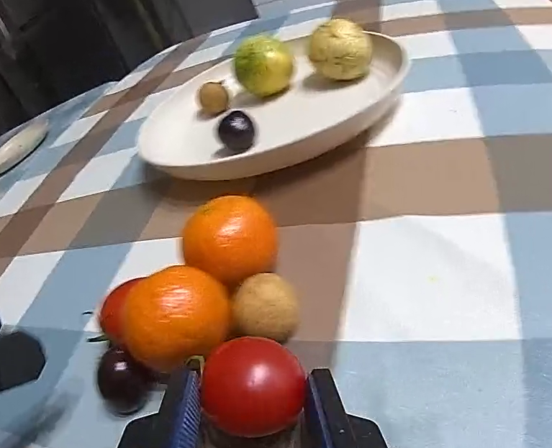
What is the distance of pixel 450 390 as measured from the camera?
0.13m

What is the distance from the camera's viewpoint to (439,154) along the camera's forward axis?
0.743 feet

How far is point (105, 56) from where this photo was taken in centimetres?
212.4

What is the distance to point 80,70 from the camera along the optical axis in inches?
87.68

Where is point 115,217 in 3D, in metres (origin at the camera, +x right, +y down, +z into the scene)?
(-0.110, -0.006, 0.290)

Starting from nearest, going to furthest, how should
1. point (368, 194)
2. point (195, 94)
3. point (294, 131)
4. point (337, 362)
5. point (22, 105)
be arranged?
point (337, 362)
point (368, 194)
point (294, 131)
point (195, 94)
point (22, 105)

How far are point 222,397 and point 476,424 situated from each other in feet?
0.26

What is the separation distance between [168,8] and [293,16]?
2.10 m

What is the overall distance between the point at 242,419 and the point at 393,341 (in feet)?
0.21

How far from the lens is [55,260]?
0.28 meters

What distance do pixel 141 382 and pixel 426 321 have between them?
110 mm

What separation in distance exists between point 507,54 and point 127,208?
1.017 ft

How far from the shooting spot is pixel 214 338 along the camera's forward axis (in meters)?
0.15

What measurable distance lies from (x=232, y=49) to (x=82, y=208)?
11.88 inches

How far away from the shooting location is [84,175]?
375mm

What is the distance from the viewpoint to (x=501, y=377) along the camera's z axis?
12.6 centimetres

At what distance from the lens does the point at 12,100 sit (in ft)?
8.52

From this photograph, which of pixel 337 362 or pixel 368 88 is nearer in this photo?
pixel 337 362

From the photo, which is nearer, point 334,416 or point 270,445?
point 334,416

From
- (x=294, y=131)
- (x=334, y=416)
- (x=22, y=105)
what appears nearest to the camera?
(x=334, y=416)

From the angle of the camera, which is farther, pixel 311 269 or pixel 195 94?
pixel 195 94

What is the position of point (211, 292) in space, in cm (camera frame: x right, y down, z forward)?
(-2.3, 2.4, 15.6)

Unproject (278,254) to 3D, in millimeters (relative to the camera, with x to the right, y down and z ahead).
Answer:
(1, 14, 206)
